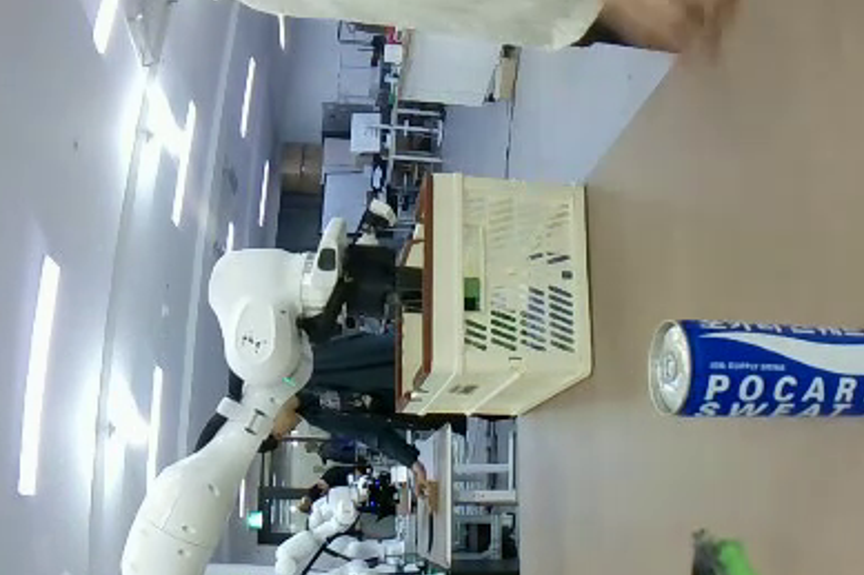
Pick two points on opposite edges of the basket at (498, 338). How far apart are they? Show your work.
Real size ≈ 20.3 cm
Edge pixels: (423, 294), (587, 294)
Size in the image = 587 − 423 = 164 px
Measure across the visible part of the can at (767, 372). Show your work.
Real size ≈ 5.0 cm
Edge pixels: (767, 325), (767, 416)
Size in the image = 416 − 325 = 91 px
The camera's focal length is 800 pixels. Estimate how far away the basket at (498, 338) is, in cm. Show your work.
Distance from the camera = focal length × real size ÷ size in the image = 800 × 20.3 ÷ 164 = 99.0 cm
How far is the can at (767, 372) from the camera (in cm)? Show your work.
Distance from the camera = focal length × real size ÷ size in the image = 800 × 5.0 ÷ 91 = 44.0 cm
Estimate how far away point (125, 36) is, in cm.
348.4
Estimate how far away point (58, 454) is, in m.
3.099
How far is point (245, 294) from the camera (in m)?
0.973
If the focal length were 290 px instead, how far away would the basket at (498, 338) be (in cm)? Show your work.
Distance from the camera = focal length × real size ÷ size in the image = 290 × 20.3 ÷ 164 = 35.9 cm
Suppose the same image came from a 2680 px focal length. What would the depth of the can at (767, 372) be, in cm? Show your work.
Distance from the camera = focal length × real size ÷ size in the image = 2680 × 5.0 ÷ 91 = 147.3 cm
